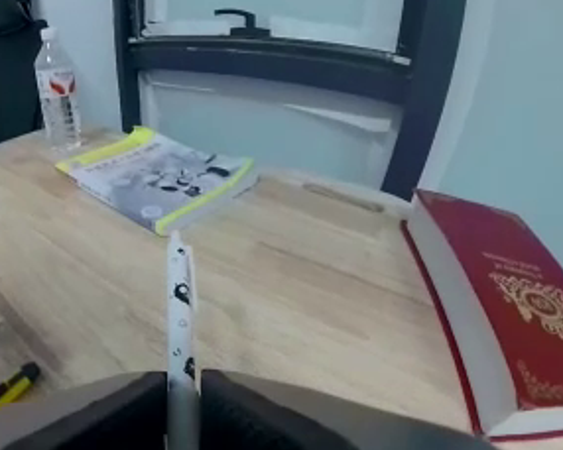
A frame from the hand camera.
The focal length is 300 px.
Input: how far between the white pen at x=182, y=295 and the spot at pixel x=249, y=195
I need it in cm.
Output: 29.0
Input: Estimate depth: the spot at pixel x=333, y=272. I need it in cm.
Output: 30.5
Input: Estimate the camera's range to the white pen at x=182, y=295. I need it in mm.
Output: 124
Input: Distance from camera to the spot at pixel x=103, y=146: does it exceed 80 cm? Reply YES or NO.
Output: NO.
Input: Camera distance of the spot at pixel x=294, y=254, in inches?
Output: 12.5
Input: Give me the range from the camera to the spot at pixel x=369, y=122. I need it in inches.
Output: 30.1
